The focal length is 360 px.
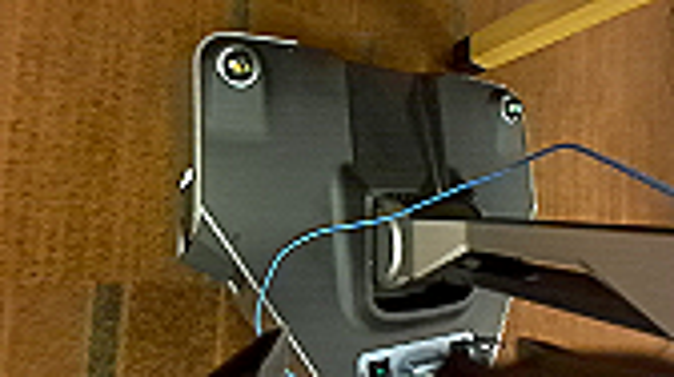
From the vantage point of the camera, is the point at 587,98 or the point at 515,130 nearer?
the point at 515,130

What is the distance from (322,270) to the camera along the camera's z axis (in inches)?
20.24

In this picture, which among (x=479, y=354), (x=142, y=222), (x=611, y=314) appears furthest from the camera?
(x=142, y=222)

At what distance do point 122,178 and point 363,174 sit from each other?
455mm

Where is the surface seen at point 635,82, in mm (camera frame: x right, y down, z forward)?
(1212, -433, 1473)

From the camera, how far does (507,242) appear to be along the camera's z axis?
0.358 m

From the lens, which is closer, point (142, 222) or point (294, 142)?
point (294, 142)

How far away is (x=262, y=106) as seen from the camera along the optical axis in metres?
0.505

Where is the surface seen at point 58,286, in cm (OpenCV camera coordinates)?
(-49.2, 17.4, 64.2)

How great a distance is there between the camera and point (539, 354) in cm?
15.1

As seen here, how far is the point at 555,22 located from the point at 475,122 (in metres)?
0.330

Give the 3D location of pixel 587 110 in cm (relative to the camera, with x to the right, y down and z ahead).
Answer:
(91.8, -28.8, 133.0)

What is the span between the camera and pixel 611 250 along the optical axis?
0.839ft

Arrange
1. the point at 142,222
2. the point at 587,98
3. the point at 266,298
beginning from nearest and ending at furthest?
the point at 266,298 < the point at 142,222 < the point at 587,98

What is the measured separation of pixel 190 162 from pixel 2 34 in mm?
448

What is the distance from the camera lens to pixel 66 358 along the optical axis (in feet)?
2.111

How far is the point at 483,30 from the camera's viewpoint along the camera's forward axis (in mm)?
956

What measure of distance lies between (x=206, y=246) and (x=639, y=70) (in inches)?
72.03

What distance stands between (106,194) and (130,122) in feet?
0.469

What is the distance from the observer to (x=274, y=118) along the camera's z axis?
0.510 m

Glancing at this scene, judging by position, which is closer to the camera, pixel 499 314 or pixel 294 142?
pixel 294 142

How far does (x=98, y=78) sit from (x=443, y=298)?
72.9 centimetres

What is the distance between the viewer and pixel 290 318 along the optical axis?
485 mm
